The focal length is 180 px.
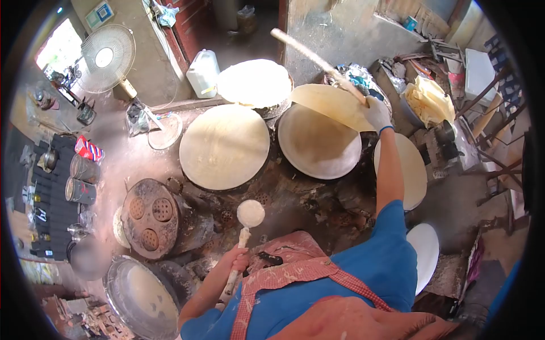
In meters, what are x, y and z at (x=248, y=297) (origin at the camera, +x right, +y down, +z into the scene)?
(-0.038, 0.226, 0.252)

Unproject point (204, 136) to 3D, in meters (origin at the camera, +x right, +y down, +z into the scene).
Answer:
(-0.282, -0.151, 0.702)

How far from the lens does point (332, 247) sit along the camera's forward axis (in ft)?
4.32

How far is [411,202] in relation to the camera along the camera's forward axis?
24.67 inches

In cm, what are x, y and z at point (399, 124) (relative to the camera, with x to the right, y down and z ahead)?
(107.2, -39.2, 110.7)

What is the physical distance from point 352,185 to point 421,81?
917mm

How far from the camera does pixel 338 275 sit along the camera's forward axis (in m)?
0.26

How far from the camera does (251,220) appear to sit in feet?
1.92

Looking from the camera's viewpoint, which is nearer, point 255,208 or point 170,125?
point 255,208

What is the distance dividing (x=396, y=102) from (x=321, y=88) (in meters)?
1.10

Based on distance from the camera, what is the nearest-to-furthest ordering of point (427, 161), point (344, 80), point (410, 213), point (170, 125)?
point (344, 80)
point (427, 161)
point (410, 213)
point (170, 125)

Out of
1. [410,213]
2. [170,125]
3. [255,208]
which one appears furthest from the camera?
[170,125]

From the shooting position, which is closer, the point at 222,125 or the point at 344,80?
the point at 344,80

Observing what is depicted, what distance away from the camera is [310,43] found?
1106 mm

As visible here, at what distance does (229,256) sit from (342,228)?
3.700 feet

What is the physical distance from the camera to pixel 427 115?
2.431 feet

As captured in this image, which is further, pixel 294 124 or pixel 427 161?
pixel 427 161

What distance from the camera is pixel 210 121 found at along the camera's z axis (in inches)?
28.34

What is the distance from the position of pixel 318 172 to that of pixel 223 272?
49.0 cm

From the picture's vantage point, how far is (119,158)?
1.60 meters

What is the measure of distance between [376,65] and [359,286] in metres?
1.77

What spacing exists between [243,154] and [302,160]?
9.15 inches

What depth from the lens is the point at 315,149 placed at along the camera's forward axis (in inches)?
26.61
